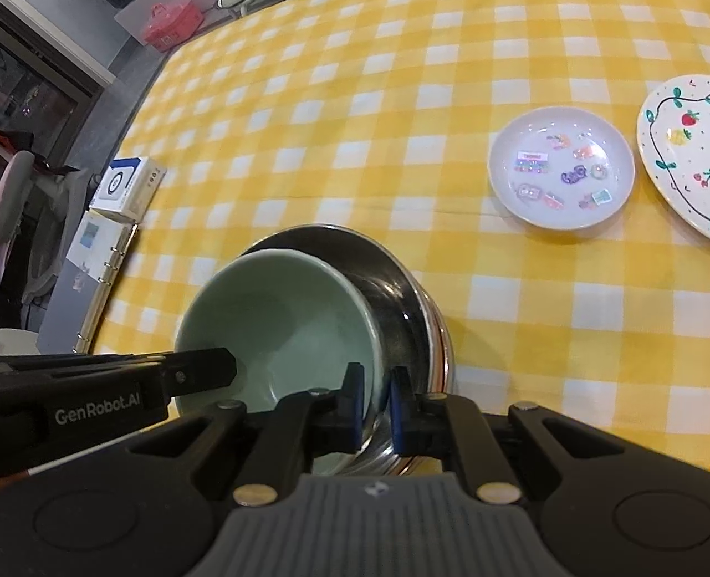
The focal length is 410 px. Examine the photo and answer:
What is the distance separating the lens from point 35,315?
1.362 m

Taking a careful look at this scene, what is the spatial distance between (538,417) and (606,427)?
0.466 feet

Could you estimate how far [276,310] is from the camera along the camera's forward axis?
0.171 metres

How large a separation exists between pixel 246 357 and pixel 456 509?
0.136 meters

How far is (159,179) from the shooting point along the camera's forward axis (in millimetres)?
440

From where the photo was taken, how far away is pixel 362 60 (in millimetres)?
357

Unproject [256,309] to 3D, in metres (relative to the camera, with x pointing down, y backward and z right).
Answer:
(0.009, -0.169, -0.041)

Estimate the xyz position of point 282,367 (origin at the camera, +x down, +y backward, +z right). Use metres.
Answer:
(0.035, -0.178, -0.032)

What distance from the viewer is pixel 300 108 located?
369 mm

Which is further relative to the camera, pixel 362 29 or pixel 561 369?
pixel 362 29

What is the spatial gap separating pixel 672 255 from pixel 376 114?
247 millimetres

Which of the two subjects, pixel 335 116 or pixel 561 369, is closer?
pixel 561 369

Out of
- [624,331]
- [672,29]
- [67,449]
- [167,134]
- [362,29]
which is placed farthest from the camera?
[167,134]

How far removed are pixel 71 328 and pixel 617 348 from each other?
1.688 feet

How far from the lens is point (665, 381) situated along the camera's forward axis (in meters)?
0.172

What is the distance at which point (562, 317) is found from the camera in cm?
21.1

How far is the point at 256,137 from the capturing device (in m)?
0.383

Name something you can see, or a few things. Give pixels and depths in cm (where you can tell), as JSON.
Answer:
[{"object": "sticker plate", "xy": [561, 166], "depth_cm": 23.4}, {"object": "green bowl", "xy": [279, 323], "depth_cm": 17.3}, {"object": "steel bowl", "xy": [413, 307]}]
